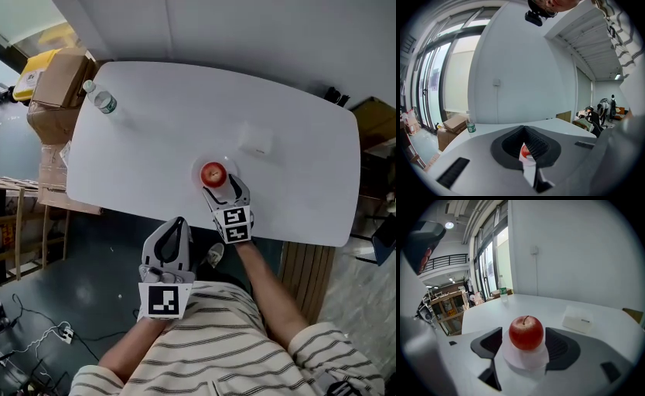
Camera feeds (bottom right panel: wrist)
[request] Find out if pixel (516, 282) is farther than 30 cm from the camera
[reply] yes
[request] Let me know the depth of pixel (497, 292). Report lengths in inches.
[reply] Looks like 29.4 in.
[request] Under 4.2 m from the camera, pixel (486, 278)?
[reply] yes
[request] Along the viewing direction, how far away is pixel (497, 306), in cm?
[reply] Looks like 43.0 cm.
